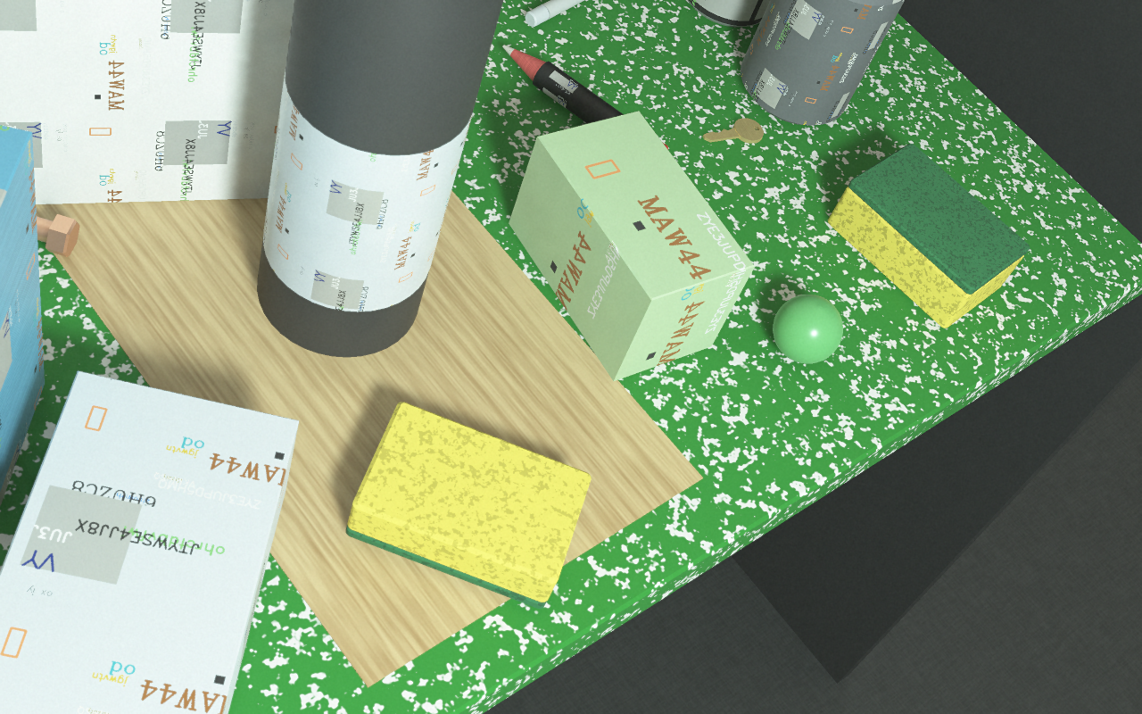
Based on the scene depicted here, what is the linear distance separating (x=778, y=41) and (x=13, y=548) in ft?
1.856

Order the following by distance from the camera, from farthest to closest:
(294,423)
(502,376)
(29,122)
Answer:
(502,376), (29,122), (294,423)

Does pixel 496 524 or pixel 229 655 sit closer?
pixel 229 655

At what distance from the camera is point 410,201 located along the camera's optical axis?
2.283ft

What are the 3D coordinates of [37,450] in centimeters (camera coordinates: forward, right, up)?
(70.9, -25.5, -4.4)

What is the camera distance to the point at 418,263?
0.748 m

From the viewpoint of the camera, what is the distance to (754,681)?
165.9 centimetres

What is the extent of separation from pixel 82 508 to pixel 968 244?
1.768 ft

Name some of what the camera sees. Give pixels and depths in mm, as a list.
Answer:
- sponge (927, 234): 895 mm
- box (627, 244): 781 mm

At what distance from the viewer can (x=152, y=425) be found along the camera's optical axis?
2.159ft

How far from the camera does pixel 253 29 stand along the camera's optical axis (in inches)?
28.79

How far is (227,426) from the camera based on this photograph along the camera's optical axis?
2.190 feet

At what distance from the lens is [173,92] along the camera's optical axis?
0.752m

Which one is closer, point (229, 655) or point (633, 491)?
point (229, 655)

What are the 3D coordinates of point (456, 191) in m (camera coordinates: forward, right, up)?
(0.875, -0.068, 0.097)

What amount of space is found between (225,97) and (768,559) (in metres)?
1.077

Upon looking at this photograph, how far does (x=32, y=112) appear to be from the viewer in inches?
29.09

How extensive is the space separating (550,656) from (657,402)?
168 mm
